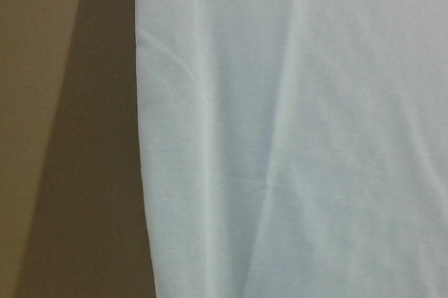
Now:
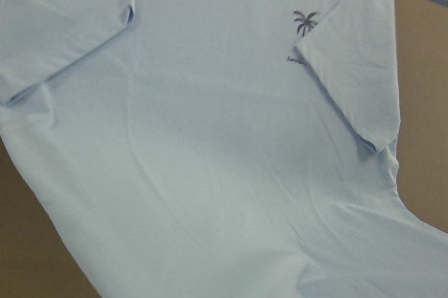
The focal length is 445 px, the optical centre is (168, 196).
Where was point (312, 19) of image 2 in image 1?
out of view
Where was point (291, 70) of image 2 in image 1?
out of view
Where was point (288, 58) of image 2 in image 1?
out of view
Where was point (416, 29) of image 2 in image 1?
out of view
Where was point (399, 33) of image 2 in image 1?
out of view
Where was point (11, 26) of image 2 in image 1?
out of view
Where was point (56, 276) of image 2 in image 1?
out of view
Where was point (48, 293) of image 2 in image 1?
out of view
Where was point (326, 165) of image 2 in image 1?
out of view
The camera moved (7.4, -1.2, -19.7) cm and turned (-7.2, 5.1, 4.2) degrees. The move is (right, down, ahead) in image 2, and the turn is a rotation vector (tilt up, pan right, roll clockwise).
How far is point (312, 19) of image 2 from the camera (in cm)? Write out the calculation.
In image 1: out of view, so can't triangulate
Depth ≈ 55.5 cm
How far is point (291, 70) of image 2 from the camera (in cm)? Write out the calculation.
In image 1: out of view, so can't triangulate
Depth ≈ 54.4 cm
